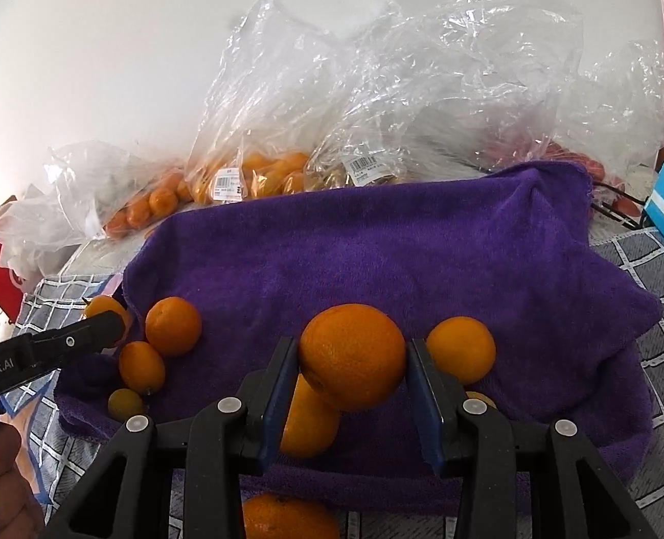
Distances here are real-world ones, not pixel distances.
What is the direct line distance between pixel [469, 240] and pixel [469, 300]?
56 millimeters or so.
Determine whether pixel [469, 240] is located at a distance greater than 500 millimeters from the camera. Reply YES or NO.
NO
Range to pixel [469, 300]?
About 175 millimeters.
Find how much deeper pixel [407, 286] is than pixel [264, 415] in this image.
by 119 millimeters
